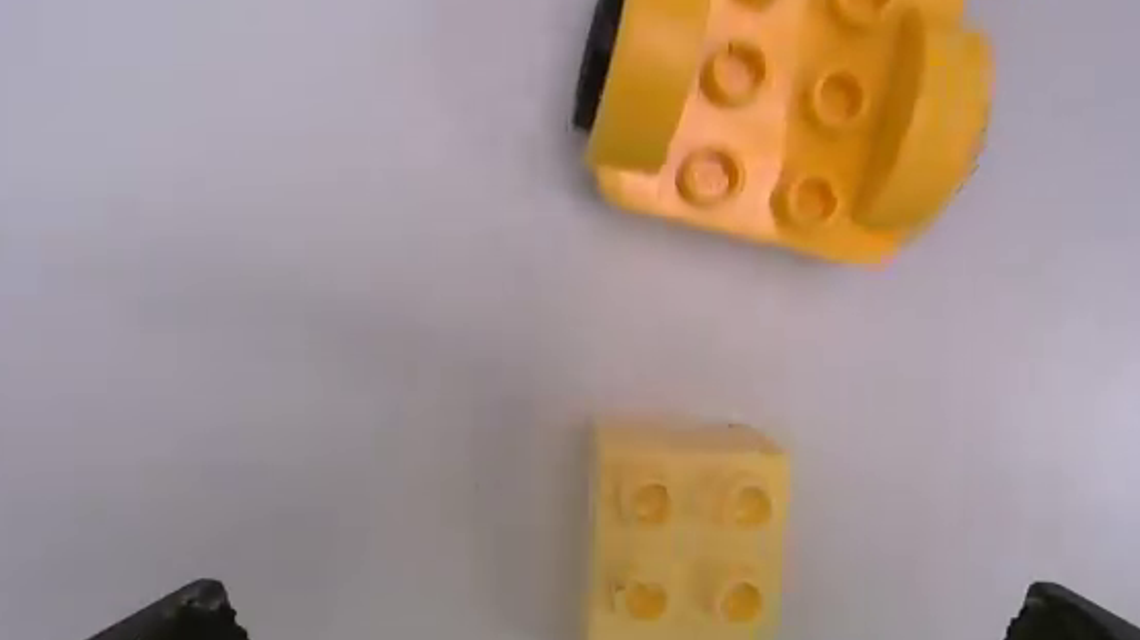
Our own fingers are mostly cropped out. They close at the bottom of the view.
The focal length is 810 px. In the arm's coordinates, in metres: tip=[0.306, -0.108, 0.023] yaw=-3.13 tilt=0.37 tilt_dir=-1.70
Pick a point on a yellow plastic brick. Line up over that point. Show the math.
Yellow plastic brick: at (690, 499)
Going straight down, the gripper lands at: (609, 530)
Offset right in the image ~ 0.013 m
Offset up in the image ~ 0.004 m
Image right, in the arm's axes = (cos(yaw), sin(yaw)) = (cos(-3.13), sin(-3.13)) = (-1.000, -0.012)
Image up, in the arm's axes = (-sin(yaw), cos(yaw)) = (0.012, -1.000)
Move = offset right * image right + offset up * image up = 0.013 * (-1.000, -0.012) + 0.004 * (0.012, -1.000) = (-0.013, -0.004) m
Goal = tip + move = (0.306, -0.108) + (-0.013, -0.004) = (0.293, -0.112) m
Length of the move = sqrt((-0.013)**2 + (-0.004)**2) = 0.014 m
Already lined up (within 0.02 m)? 0.014 < 0.02, so yes
